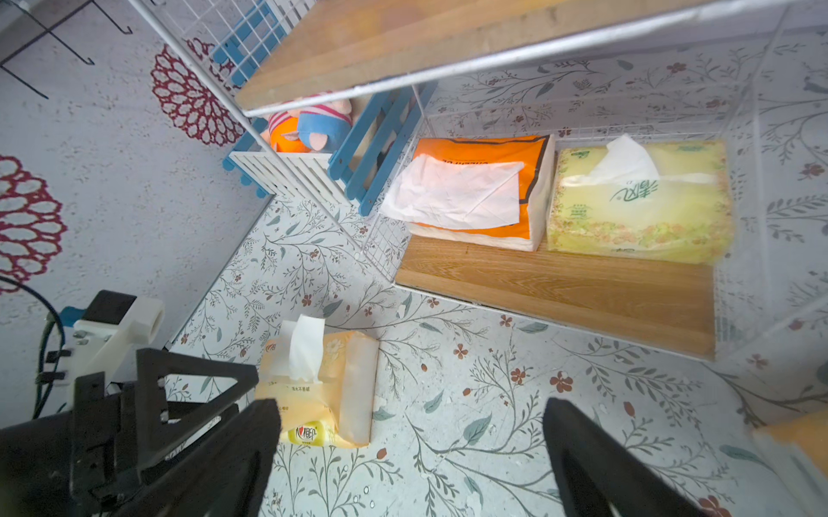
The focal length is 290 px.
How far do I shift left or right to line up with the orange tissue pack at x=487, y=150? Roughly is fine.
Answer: right: 0.08 metres
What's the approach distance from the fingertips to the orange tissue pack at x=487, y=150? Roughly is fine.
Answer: 0.26 metres
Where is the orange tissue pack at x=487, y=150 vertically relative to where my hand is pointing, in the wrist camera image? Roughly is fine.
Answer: up: 0.04 metres
